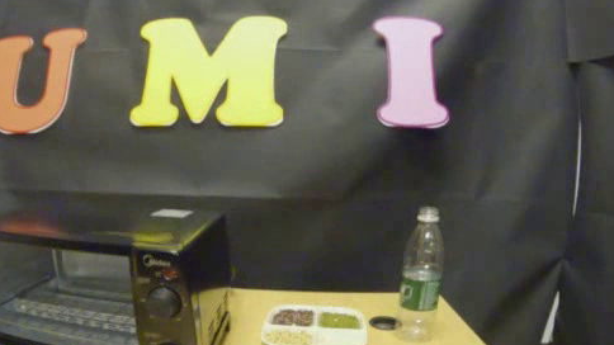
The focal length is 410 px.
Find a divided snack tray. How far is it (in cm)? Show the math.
Position in the image: (316, 331)
Edges: (261, 331), (367, 331)
Span in pixels = 367 - 261 = 106 px
Real span ≈ 15.8 cm
Depth = focal length * real span / span in pixels = 410 * 15.8 / 106 = 61.1 cm
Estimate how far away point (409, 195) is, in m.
0.896
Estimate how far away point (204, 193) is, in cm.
88.6
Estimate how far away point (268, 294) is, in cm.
74.9
